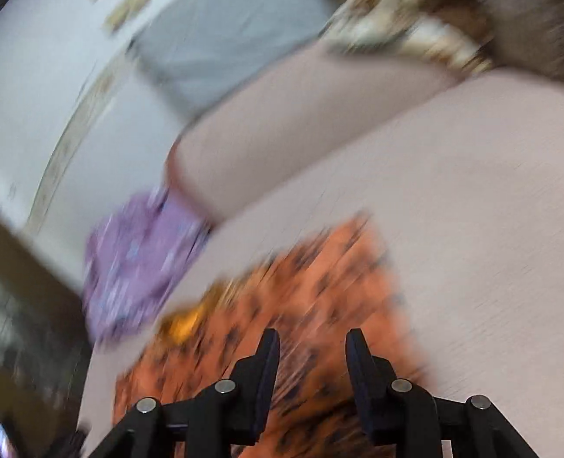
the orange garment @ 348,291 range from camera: 7.9 inches.
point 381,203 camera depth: 11.5 inches.
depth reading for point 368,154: 15.6 inches.
